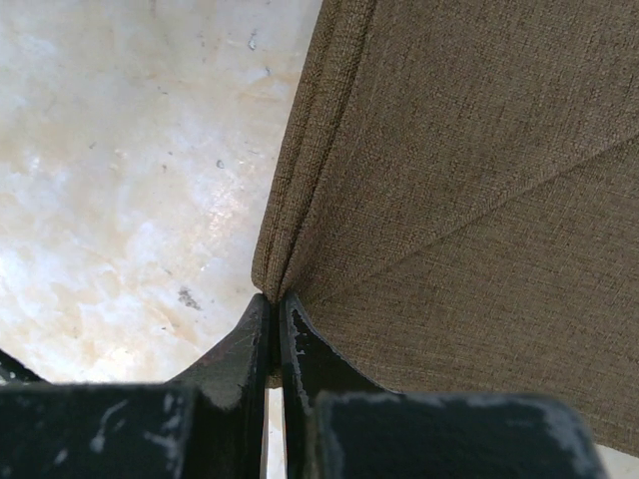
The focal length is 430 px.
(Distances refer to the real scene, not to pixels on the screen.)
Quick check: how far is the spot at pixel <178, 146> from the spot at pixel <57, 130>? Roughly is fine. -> 5 centimetres
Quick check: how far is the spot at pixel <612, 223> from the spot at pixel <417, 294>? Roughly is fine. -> 8 centimetres
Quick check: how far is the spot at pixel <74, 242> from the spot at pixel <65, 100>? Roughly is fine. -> 6 centimetres
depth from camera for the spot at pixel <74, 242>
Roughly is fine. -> 18 centimetres
